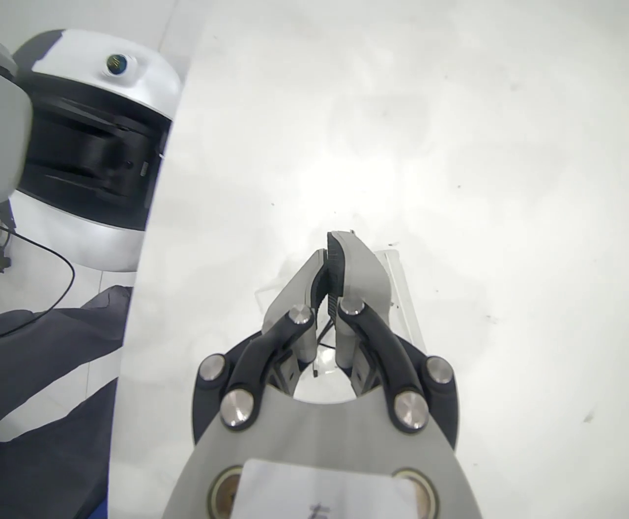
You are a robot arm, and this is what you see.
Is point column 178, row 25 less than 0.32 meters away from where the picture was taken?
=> no
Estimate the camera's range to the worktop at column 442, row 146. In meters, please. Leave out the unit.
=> 0.167
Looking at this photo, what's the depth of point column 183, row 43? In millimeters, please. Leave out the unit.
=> 818
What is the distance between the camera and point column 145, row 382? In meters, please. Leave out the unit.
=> 0.205
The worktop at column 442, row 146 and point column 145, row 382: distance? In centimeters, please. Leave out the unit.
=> 32.4
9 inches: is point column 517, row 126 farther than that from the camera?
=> no
